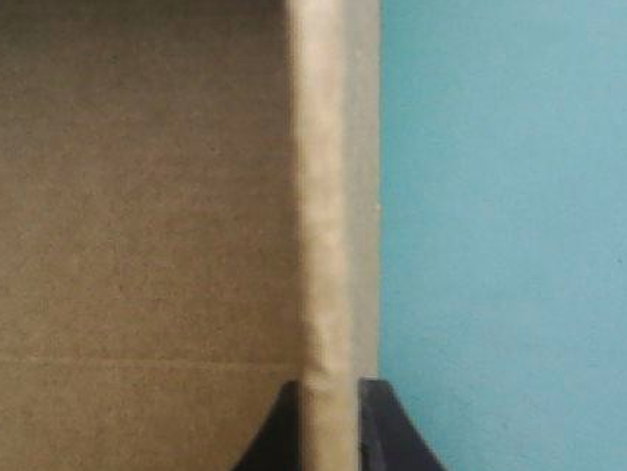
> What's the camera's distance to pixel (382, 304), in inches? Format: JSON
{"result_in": 17.3}
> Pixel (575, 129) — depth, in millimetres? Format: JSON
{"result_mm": 455}
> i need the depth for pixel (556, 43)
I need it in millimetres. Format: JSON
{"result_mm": 475}
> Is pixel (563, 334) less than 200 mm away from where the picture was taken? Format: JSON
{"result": false}
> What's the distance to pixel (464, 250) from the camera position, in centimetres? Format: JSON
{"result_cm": 44.3}
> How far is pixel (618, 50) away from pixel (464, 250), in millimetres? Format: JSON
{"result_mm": 167}
